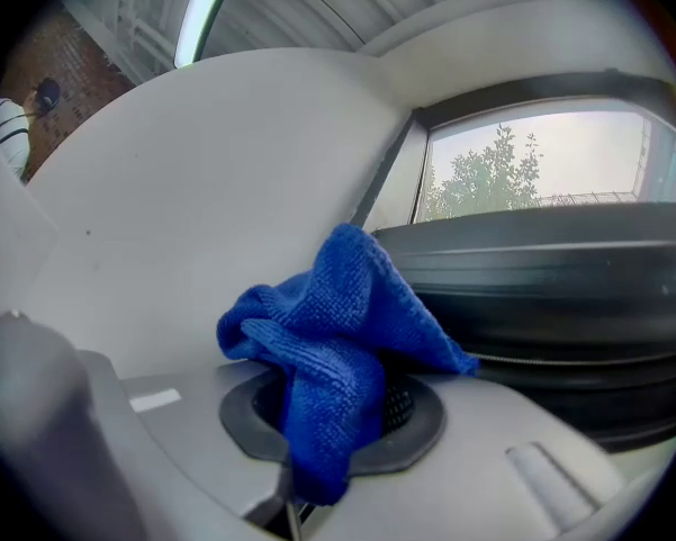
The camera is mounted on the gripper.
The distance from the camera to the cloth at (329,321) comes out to 2.5 inches.
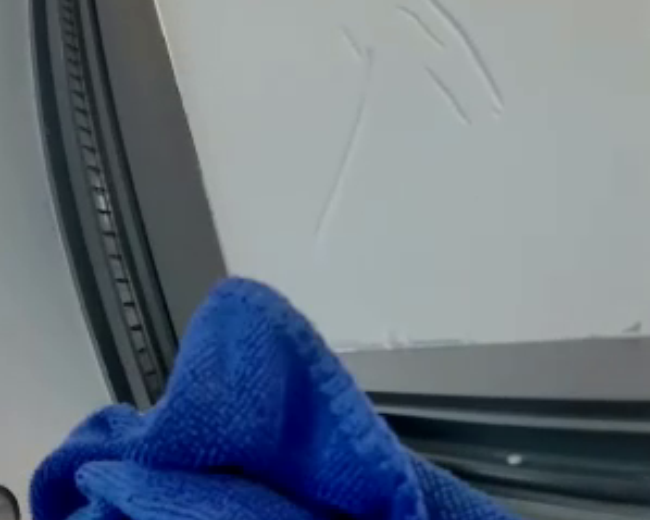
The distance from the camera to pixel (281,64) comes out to 7.2 inches.
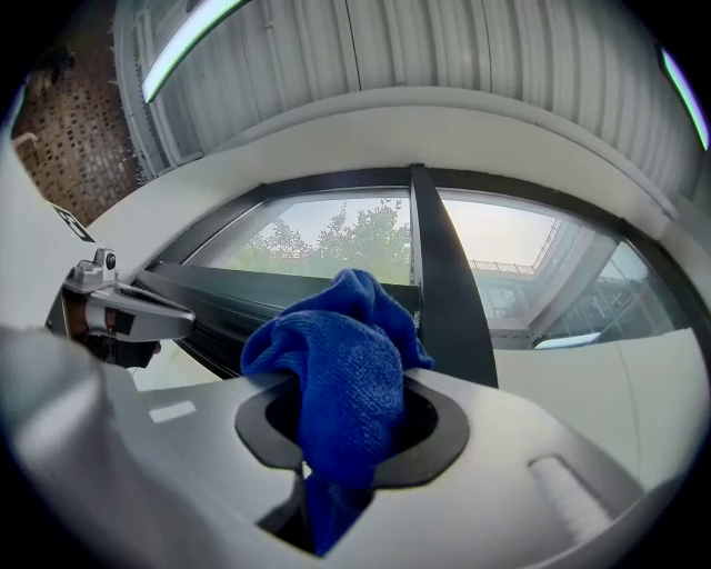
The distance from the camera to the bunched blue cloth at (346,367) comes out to 2.8 inches.
